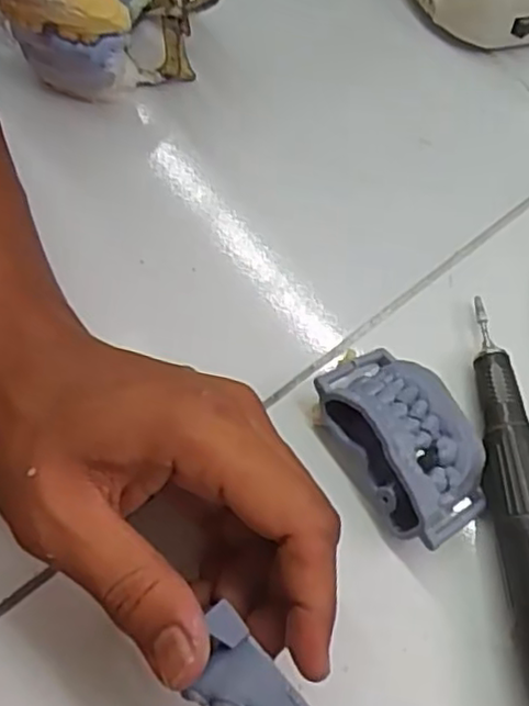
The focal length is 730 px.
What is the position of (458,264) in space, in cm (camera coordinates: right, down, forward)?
(9.3, -4.3, 34.0)

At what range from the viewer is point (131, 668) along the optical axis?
0.292 meters

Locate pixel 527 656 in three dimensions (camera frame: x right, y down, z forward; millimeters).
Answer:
(98, 112, 268)

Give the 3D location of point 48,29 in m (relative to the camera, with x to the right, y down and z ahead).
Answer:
(-0.095, -0.144, 0.324)

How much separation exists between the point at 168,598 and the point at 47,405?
75 mm

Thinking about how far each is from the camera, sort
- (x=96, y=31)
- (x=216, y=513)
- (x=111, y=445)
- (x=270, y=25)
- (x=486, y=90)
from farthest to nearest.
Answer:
1. (x=270, y=25)
2. (x=486, y=90)
3. (x=96, y=31)
4. (x=216, y=513)
5. (x=111, y=445)

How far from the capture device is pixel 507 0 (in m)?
0.338

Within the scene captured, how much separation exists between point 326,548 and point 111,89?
0.239 metres

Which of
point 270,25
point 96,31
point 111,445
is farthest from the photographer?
point 270,25

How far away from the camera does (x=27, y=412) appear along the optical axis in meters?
0.250

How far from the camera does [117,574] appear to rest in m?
0.232

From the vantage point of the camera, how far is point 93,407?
24.5 centimetres

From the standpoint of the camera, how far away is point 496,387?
306mm

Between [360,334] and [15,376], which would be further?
[360,334]

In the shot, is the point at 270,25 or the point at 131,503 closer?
the point at 131,503

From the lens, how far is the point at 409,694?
0.285 metres

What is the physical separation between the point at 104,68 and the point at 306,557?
0.776 feet

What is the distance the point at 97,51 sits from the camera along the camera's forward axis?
32.7 centimetres

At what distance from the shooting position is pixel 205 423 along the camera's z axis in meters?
0.237

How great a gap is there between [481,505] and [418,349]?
0.076 m

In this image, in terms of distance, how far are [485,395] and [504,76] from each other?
0.602 feet

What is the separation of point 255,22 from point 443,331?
0.254m
